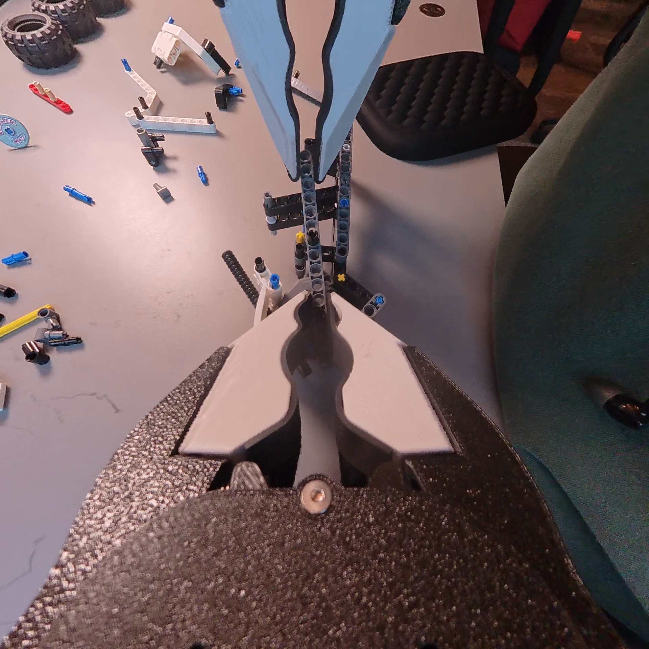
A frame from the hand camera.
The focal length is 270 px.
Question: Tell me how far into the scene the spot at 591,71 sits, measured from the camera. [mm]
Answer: Seen from the camera, the spot at 591,71 lies at a depth of 1628 mm.

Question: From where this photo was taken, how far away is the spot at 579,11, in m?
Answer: The camera is separated from the spot at 579,11 by 1.911 m.

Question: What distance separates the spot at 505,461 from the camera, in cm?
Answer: The spot at 505,461 has a depth from the camera of 6.2 cm.

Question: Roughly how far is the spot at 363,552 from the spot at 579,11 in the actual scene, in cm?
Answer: distance from the spot at 363,552 to the spot at 579,11 is roughly 341.3 cm

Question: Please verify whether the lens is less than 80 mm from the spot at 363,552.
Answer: yes

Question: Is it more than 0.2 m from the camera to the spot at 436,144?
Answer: yes

